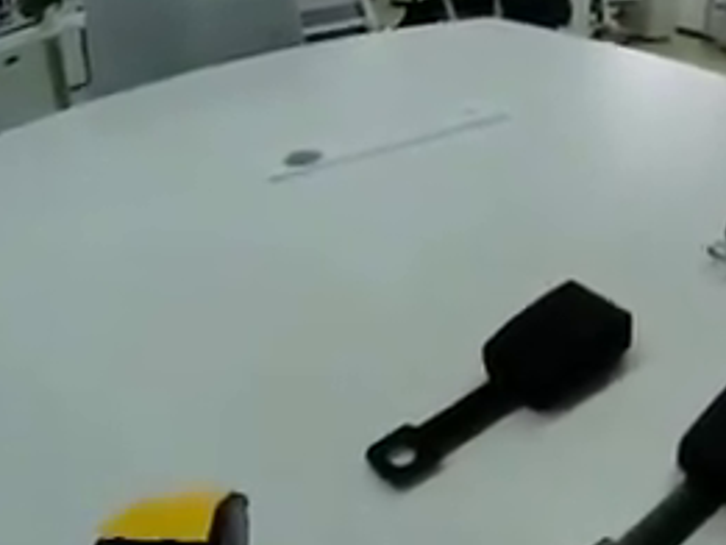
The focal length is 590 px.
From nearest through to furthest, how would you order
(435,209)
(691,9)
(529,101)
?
(435,209) < (529,101) < (691,9)

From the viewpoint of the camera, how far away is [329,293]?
1.319 ft

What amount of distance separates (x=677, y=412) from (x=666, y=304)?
98 mm

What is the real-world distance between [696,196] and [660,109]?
0.257 meters

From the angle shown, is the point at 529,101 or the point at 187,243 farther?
the point at 529,101

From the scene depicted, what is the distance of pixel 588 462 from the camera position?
0.831 ft

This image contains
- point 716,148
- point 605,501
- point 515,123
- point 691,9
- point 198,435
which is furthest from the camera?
point 691,9

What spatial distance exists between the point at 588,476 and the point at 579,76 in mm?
721

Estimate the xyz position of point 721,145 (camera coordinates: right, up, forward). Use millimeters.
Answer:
(388, 139, 546)

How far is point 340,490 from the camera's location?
0.267 metres

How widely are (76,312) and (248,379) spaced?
17.8cm

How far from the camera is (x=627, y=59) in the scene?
2.911ft

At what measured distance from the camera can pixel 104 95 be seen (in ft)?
3.527

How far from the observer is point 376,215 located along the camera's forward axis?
48.8 cm

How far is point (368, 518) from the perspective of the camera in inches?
9.87

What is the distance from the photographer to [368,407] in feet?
1.015

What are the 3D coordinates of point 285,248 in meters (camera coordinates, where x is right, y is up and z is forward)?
(-0.062, 0.017, 0.461)

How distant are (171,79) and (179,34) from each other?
13.7 cm

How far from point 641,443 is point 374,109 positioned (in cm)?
56.9

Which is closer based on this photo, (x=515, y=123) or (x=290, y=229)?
(x=290, y=229)

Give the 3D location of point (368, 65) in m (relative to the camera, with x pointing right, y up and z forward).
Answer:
(-0.003, 0.342, 0.949)

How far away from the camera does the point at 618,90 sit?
0.736 m

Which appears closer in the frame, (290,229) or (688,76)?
(290,229)
